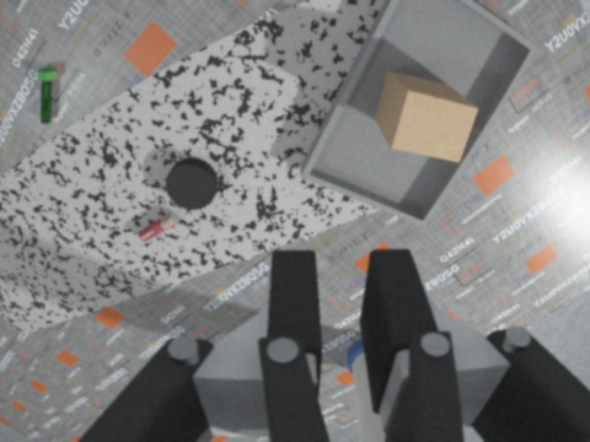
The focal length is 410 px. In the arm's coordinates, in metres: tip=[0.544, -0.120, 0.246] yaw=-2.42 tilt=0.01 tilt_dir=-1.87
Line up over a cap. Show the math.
Cap: at (192, 183)
Going straight down, the gripper lands at: (301, 52)
Offset right in the picture ≈ -0.105 m
Offset up in the picture ≈ -0.119 m
Picture right, in the arm's axes = (cos(yaw), sin(yaw)) = (cos(-2.42), sin(-2.42)) = (-0.751, -0.661)
Picture up, in the arm's axes = (-sin(yaw), cos(yaw)) = (0.661, -0.751)
Move = offset right · picture right + offset up · picture up = -0.105 · (-0.751, -0.661) + (-0.119) · (0.661, -0.751) = (0.000, 0.159) m
New position = tip + move = (0.544, -0.120) + (0.000, 0.159) = (0.544, 0.039) m
Distance to move = √(0.000² + 0.159²) = 0.159 m
Lined up before moving (within 0.02 m)? 0.159 ≥ 0.02, so no
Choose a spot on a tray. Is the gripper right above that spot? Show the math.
Tray: at (429, 53)
Going straight down, the gripper lands at: (301, 52)
Offset right in the picture ≈ 0.114 m
Offset up in the picture ≈ 0.004 m
Picture right, in the arm's axes = (cos(yaw), sin(yaw)) = (cos(-2.42), sin(-2.42)) = (-0.751, -0.661)
Picture up, in the arm's axes = (-sin(yaw), cos(yaw)) = (0.661, -0.751)
Move = offset right · picture right + offset up · picture up = 0.114 · (-0.751, -0.661) + 0.004 · (0.661, -0.751) = (-0.083, -0.078) m
New position = tip + move = (0.544, -0.120) + (-0.083, -0.078) = (0.461, -0.198) m
Distance to move = √((-0.083)² + (-0.078)²) = 0.114 m
Lined up (within 0.02 m)? 0.114 ≥ 0.02, so no
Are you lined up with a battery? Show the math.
Battery: at (159, 226)
Going straight down, the gripper lands at: (301, 52)
Offset right in the picture ≈ -0.150 m
Offset up in the picture ≈ -0.172 m
Picture right, in the arm's axes = (cos(yaw), sin(yaw)) = (cos(-2.42), sin(-2.42)) = (-0.751, -0.661)
Picture up, in the arm's axes = (-sin(yaw), cos(yaw)) = (0.661, -0.751)
Move = offset right · picture right + offset up · picture up = -0.150 · (-0.751, -0.661) + (-0.172) · (0.661, -0.751) = (-0.001, 0.228) m
New position = tip + move = (0.544, -0.120) + (-0.001, 0.228) = (0.543, 0.108) m
Distance to move = √((-0.001)² + 0.228²) = 0.228 m
Lined up (within 0.02 m)? 0.228 ≥ 0.02, so no
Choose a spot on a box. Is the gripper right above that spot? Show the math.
Box: at (424, 117)
Going straight down, the gripper lands at: (301, 52)
Offset right in the picture ≈ 0.092 m
Offset up in the picture ≈ -0.034 m
Picture right, in the arm's axes = (cos(yaw), sin(yaw)) = (cos(-2.42), sin(-2.42)) = (-0.751, -0.661)
Picture up, in the arm's axes = (-sin(yaw), cos(yaw)) = (0.661, -0.751)
Move = offset right · picture right + offset up · picture up = 0.092 · (-0.751, -0.661) + (-0.034) · (0.661, -0.751) = (-0.092, -0.035) m
New position = tip + move = (0.544, -0.120) + (-0.092, -0.035) = (0.452, -0.155) m
Distance to move = √((-0.092)² + (-0.035)²) = 0.098 m
Lined up (within 0.02 m)? 0.098 ≥ 0.02, so no
